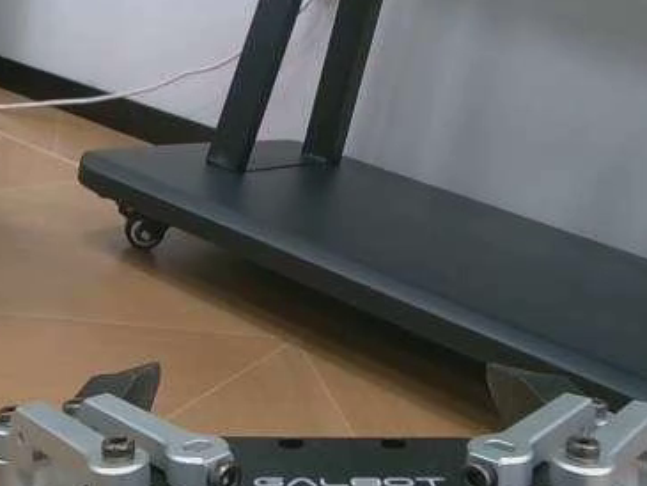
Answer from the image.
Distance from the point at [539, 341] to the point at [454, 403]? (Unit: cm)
The vector from the point at [454, 403] to the point at [539, 341] has a length of 9.9 centimeters.
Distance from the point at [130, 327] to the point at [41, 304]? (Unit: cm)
The vector from the point at [41, 304] to the point at [130, 327] has a length of 7.1 centimeters.
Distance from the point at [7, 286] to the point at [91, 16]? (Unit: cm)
The vector from the point at [91, 16] to the point at [7, 286] has a length of 77.7 centimeters.
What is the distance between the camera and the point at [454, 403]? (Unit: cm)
Relative to the camera, the point at [454, 403] sits at a depth of 54.6 centimeters.
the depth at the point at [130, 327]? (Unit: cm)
The range from the camera to the point at [130, 327] is 52.7 centimeters.
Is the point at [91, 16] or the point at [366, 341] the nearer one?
For the point at [91, 16] versus the point at [366, 341], closer to the camera is the point at [366, 341].
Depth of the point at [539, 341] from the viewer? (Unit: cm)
The photo places the point at [539, 341] at a depth of 48.0 centimeters.
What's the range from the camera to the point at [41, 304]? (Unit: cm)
The z-distance from the camera to the point at [41, 304] is 52.4 centimeters.
